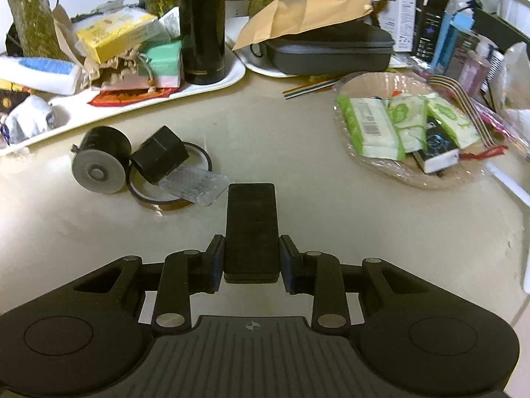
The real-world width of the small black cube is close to five centimetres.
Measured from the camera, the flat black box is thirteen centimetres away.
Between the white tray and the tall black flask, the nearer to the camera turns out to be the tall black flask.
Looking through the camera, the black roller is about twenty-three centimetres away.
